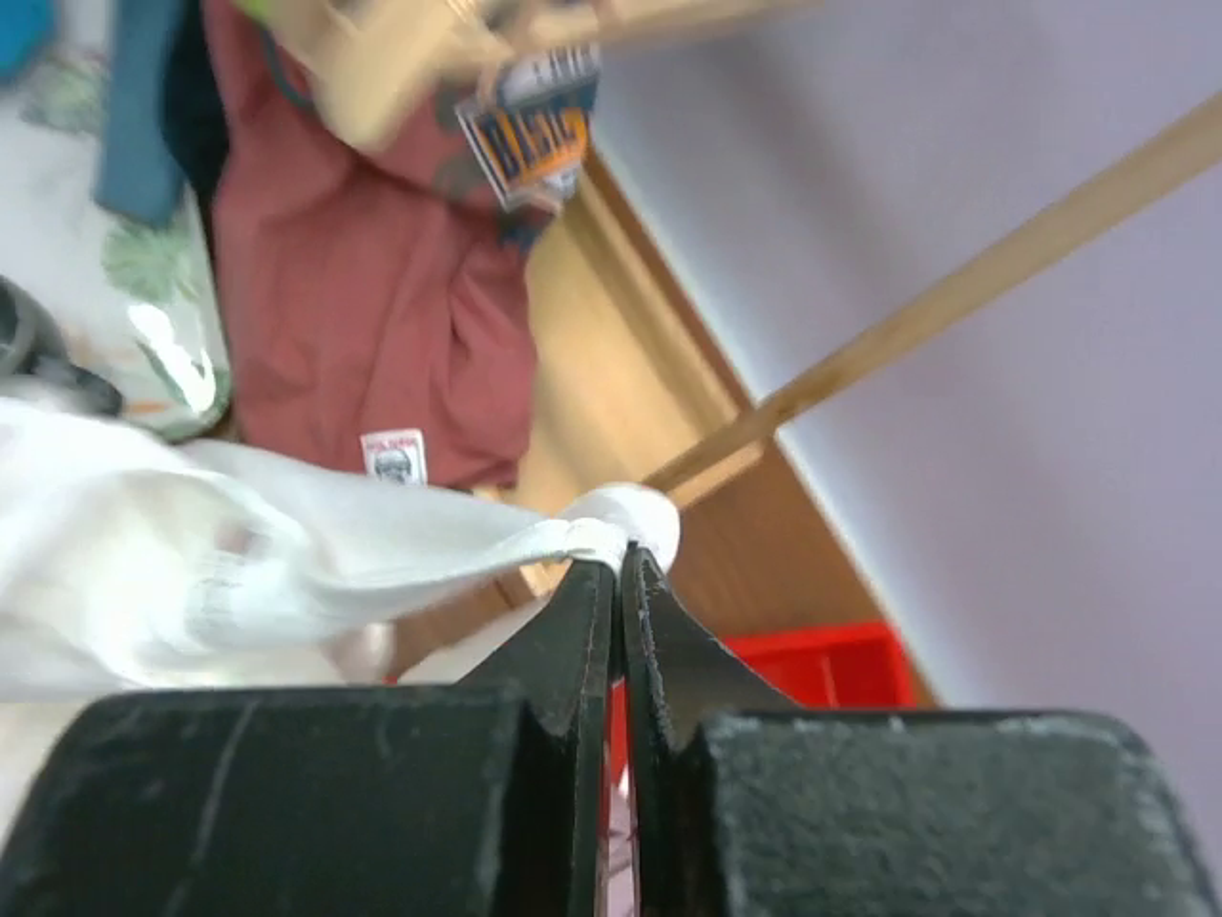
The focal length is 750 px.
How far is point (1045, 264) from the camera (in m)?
0.256
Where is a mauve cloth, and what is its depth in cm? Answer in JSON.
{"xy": [375, 295], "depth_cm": 47.1}
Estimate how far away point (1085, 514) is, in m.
0.555
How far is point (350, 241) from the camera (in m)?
0.470
